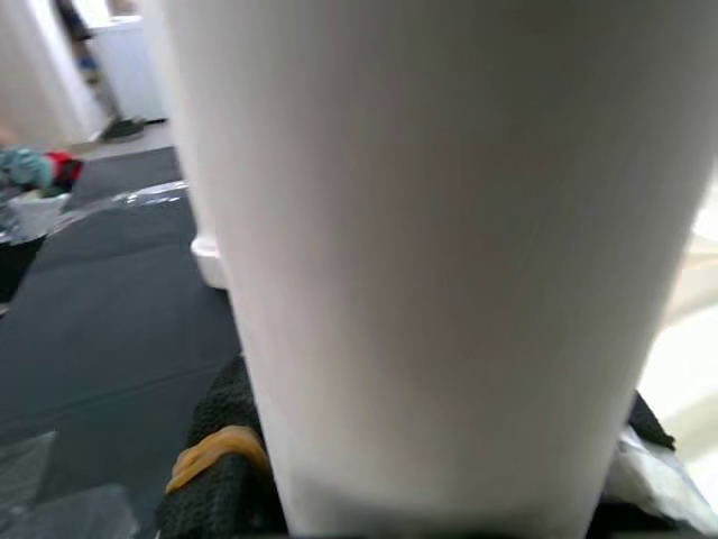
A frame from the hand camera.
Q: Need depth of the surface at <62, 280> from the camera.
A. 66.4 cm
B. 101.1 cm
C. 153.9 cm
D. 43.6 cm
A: D. 43.6 cm
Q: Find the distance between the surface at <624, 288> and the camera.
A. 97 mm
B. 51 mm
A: B. 51 mm
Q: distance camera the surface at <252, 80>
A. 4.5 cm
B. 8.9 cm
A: A. 4.5 cm
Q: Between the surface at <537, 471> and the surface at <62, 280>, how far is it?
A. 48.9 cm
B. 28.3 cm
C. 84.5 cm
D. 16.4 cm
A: A. 48.9 cm
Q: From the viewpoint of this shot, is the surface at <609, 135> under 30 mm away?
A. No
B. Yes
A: A. No
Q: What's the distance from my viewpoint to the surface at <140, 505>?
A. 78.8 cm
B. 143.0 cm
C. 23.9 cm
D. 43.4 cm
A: C. 23.9 cm
